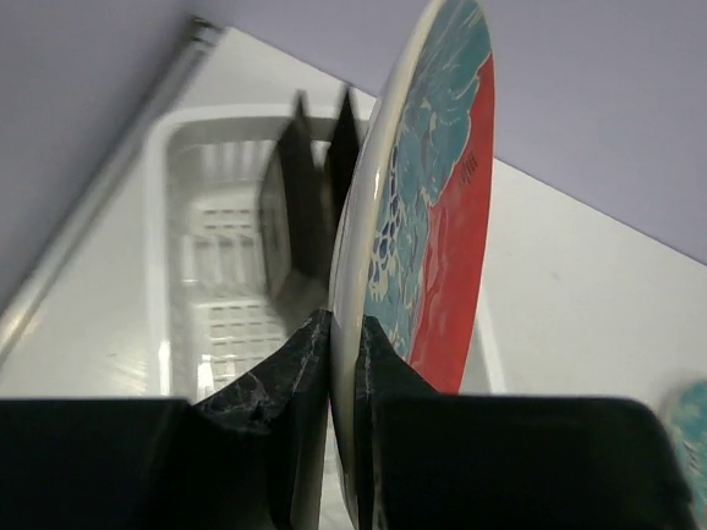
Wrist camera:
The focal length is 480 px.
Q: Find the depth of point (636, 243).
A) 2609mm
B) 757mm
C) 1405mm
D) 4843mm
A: B
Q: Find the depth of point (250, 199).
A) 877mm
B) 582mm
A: B
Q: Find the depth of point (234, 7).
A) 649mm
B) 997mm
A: A
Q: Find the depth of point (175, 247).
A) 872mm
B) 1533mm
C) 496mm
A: C
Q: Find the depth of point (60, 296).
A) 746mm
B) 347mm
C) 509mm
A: C
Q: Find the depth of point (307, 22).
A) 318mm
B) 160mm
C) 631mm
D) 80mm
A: C
